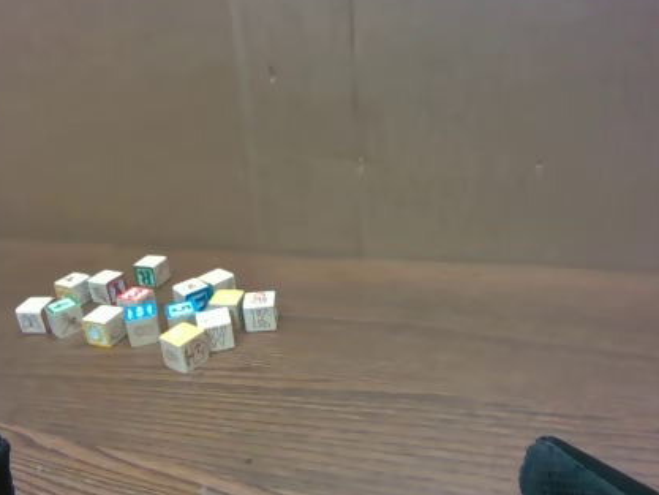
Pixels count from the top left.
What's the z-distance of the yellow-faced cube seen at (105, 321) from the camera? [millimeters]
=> 502
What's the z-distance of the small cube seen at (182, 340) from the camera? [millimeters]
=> 452
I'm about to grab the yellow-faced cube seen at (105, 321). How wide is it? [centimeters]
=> 4
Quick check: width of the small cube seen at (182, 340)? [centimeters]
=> 4
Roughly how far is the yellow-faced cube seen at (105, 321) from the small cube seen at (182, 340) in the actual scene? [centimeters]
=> 10
